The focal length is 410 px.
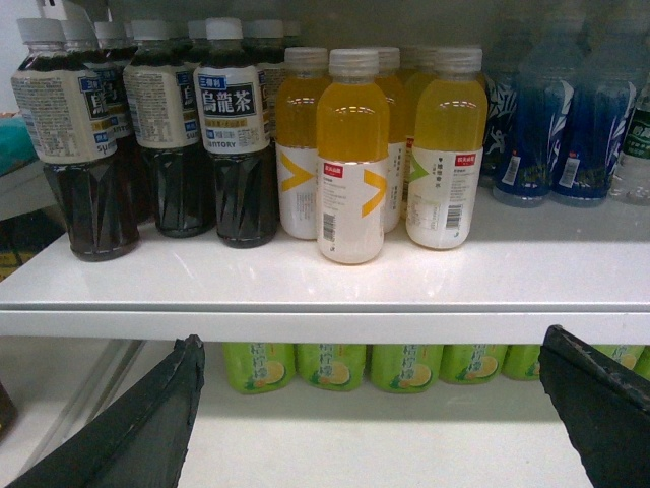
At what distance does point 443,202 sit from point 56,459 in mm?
364

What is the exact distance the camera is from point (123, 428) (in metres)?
0.07

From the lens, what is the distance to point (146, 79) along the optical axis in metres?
0.36

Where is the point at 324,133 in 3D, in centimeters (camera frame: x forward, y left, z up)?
(34.0, 0.7, 10.2)

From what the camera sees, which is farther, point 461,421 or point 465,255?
point 461,421

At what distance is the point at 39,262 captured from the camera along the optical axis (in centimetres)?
39.8

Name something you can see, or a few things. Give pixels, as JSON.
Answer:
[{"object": "dark green label", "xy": [636, 142]}]

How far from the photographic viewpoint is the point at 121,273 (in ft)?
1.25

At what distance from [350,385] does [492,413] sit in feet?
0.65

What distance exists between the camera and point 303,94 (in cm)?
36.7

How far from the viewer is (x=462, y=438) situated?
1.713ft

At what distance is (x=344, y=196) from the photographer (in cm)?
35.0

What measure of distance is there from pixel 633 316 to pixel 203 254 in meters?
0.39

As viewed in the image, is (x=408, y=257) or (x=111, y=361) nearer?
(x=408, y=257)

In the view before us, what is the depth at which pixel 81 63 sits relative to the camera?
343 mm

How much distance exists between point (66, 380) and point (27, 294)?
0.33 metres

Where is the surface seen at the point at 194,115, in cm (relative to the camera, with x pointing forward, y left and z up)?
(39.8, 13.6, 13.8)
